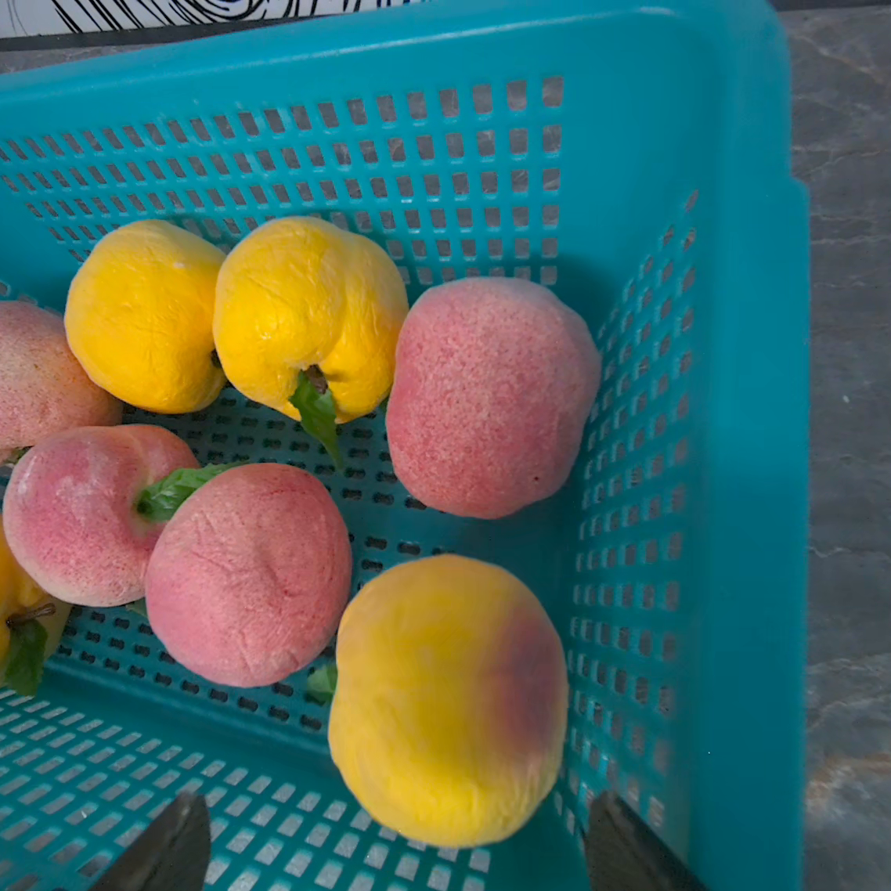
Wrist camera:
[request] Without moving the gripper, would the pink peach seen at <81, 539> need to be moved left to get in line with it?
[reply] Nope.
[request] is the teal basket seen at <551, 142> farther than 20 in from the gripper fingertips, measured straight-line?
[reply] Nope.
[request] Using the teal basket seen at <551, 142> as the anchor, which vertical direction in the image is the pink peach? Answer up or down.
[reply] Down.
